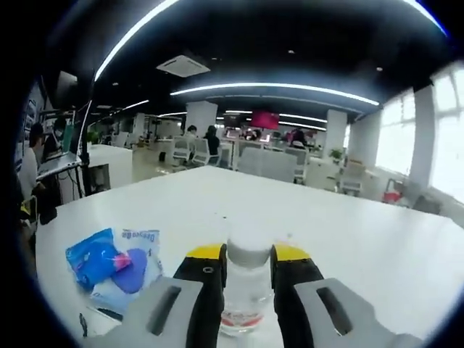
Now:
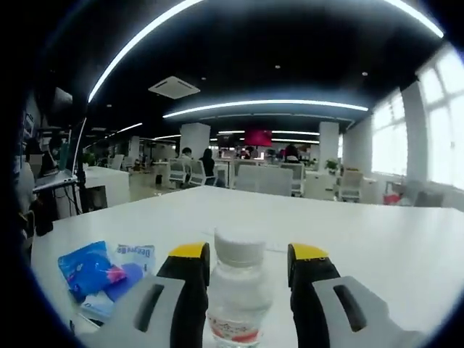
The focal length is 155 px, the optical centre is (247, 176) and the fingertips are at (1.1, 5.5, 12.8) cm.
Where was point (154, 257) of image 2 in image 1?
[158, 242]
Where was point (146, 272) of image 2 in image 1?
[150, 257]
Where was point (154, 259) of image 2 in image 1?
[158, 244]
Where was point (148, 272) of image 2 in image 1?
[152, 258]
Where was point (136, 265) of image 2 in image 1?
[141, 251]
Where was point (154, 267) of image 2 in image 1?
[158, 251]
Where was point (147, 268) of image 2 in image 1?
[151, 253]
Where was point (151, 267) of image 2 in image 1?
[156, 251]
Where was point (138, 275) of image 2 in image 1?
[143, 261]
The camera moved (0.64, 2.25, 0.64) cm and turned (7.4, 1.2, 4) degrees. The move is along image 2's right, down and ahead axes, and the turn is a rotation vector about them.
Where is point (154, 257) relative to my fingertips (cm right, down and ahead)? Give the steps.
Match in image 1: (158, 242)
Lens distortion: too large to triangulate
Depth ~ 24.3 cm
Right of the camera ~ -19.4 cm
Down from the camera ~ 16.8 cm
From the fingertips = (right, down, depth) - fingertips = (-19.4, 16.8, 24.3) - (1.1, 5.5, 12.8) = (-20.5, 11.3, 11.5) cm
Between the fingers? no
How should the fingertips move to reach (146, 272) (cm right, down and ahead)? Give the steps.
Match in image 1: (150, 257)
Lens distortion: too large to triangulate
Depth ~ 20.0 cm
Right of the camera ~ -19.1 cm
Down from the camera ~ 18.0 cm
From the fingertips = (right, down, depth) - fingertips = (-19.1, 18.0, 20.0) - (1.1, 5.5, 12.8) = (-20.2, 12.5, 7.2) cm
Between the fingers? no
